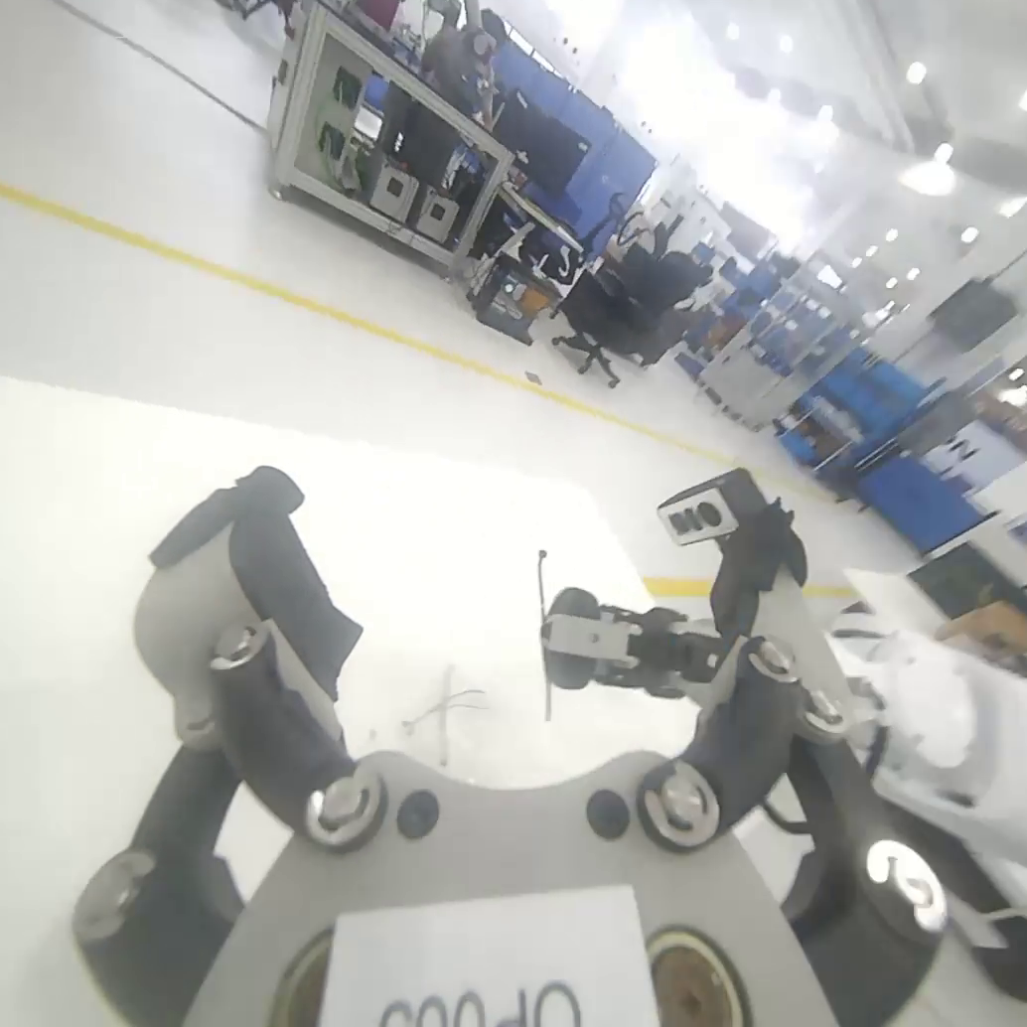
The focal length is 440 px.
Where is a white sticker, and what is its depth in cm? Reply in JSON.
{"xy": [554, 959], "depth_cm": 4.6}
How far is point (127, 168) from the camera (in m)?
2.00
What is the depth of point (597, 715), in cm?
53.3
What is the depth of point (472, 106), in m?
2.83
